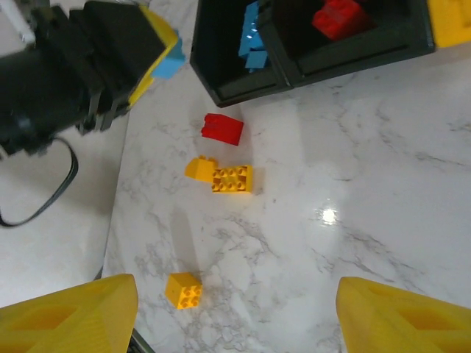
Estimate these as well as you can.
end effector to the red lego seen at (222, 129) axial (mm) = 281
the red lego seen at (222, 129) lateral position vs fingertips (mm; positive means right) = -19
